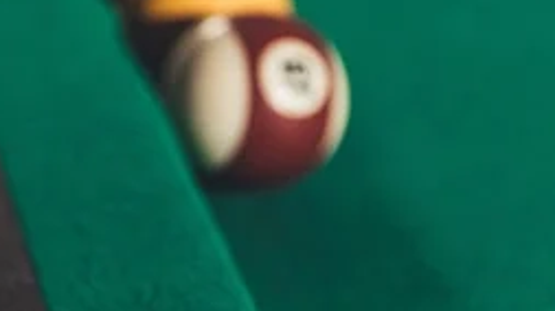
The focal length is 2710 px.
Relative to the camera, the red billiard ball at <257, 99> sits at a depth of 879 millimetres.
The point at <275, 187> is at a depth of 901 millimetres.
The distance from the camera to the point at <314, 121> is 890 millimetres.
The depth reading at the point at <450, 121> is 934 millimetres.
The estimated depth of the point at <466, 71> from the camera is 964 millimetres.
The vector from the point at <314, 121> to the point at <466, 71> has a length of 95 millimetres.
